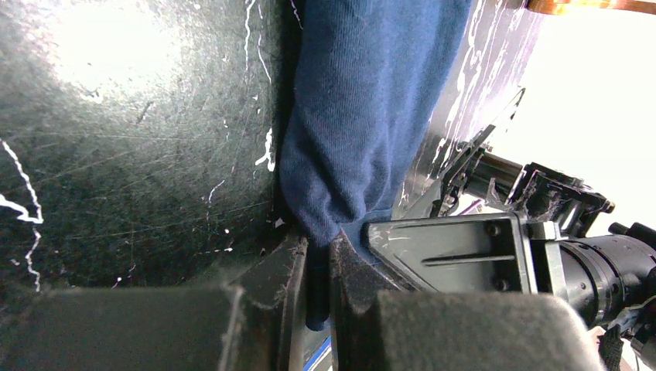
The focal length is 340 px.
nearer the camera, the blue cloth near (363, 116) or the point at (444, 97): The blue cloth near (363, 116)
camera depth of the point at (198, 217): 99 millimetres
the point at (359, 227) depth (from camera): 175 millimetres
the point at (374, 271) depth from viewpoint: 89 millimetres
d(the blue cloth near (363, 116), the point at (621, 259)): 212 millimetres
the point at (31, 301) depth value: 70 millimetres
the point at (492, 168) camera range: 424 millimetres
